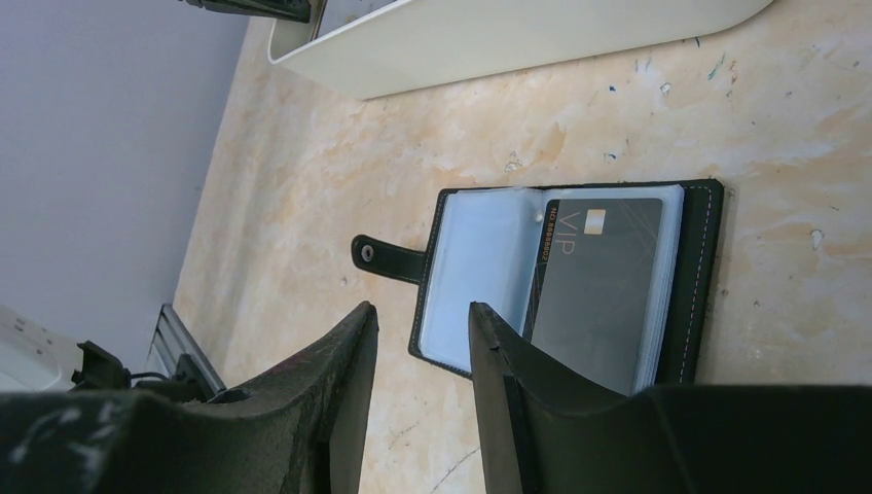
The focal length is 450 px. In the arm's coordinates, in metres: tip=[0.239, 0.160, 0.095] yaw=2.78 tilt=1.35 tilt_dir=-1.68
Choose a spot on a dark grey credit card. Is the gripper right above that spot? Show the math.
Dark grey credit card: at (597, 242)
Where the gripper would land: (548, 338)
Error right in the picture ≈ 0.029 m
Error up in the picture ≈ 0.037 m
Picture right, in the arm's axes = (cos(yaw), sin(yaw)) = (cos(2.78), sin(2.78)) = (-0.935, 0.354)
Picture up, in the arm's axes = (-sin(yaw), cos(yaw)) = (-0.354, -0.935)
Move = error right · picture right + error up · picture up = 0.029 · (-0.935, 0.354) + 0.037 · (-0.354, -0.935) = (-0.040, -0.024) m
New position = tip + move = (0.239, 0.160) + (-0.040, -0.024) = (0.199, 0.136) m
Length of the move = √((-0.040)² + (-0.024)²) = 0.047 m
Lined up (within 0.02 m)? 0.047 ≥ 0.02, so no
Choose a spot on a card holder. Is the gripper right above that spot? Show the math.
Card holder: at (392, 261)
Where the gripper would land: (548, 338)
Error right in the picture ≈ -0.099 m
Error up in the picture ≈ 0.059 m
Picture right, in the arm's axes = (cos(yaw), sin(yaw)) = (cos(2.78), sin(2.78)) = (-0.935, 0.354)
Picture up, in the arm's axes = (-sin(yaw), cos(yaw)) = (-0.354, -0.935)
Move = error right · picture right + error up · picture up = -0.099 · (-0.935, 0.354) + 0.059 · (-0.354, -0.935) = (0.072, -0.090) m
New position = tip + move = (0.239, 0.160) + (0.072, -0.090) = (0.311, 0.070) m
Length of the move = √(0.072² + (-0.090)²) = 0.115 m
Lined up (within 0.02 m)? 0.115 ≥ 0.02, so no
